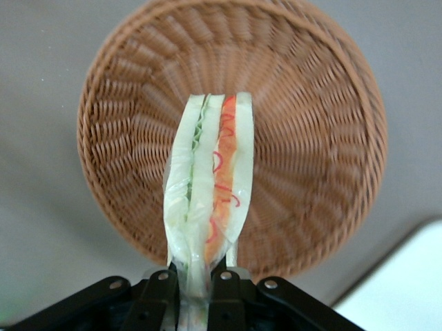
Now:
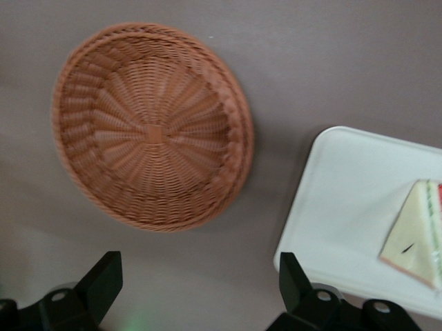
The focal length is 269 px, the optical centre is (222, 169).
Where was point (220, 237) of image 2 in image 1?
hidden
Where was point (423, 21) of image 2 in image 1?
out of view
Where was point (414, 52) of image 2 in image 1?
out of view
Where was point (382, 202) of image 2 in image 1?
out of view
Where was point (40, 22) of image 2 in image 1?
out of view
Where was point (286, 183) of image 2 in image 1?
[358, 262]
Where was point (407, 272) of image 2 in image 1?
out of view
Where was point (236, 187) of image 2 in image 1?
[314, 261]
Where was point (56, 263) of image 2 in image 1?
[12, 254]
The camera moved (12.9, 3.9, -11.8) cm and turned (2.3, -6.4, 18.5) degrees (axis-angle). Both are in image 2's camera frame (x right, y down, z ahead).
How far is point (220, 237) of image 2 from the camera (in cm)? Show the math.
Same point in image 1: hidden, so can't triangulate
Estimated depth ≈ 46.7 cm
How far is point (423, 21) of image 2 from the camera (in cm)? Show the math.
Same point in image 1: out of view, so can't triangulate
Estimated depth ≈ 32.4 cm
